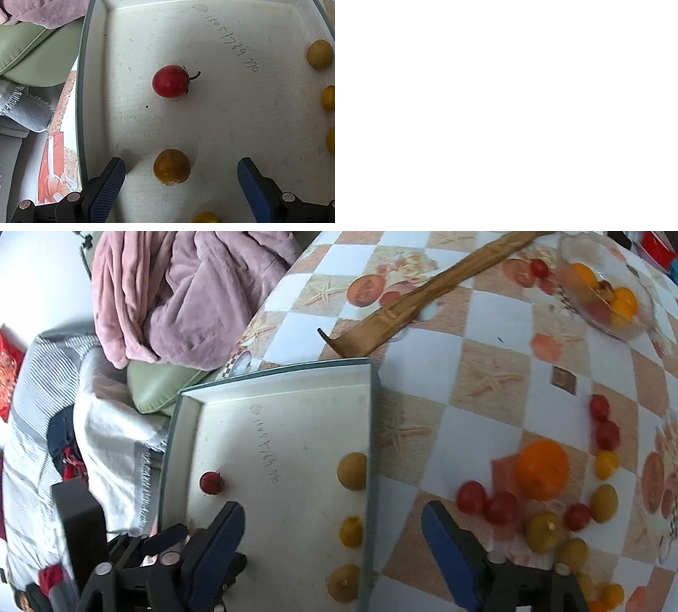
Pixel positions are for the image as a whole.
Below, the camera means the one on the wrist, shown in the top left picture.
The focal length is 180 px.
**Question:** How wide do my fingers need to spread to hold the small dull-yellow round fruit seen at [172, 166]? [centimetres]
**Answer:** Something like 2.2 centimetres.

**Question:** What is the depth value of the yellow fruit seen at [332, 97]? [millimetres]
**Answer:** Somewhere near 117 millimetres.

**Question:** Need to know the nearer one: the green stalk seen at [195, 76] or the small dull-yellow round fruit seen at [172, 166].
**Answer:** The small dull-yellow round fruit.

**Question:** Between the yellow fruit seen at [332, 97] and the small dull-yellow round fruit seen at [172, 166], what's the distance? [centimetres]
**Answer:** Somewhere around 14.0 centimetres.

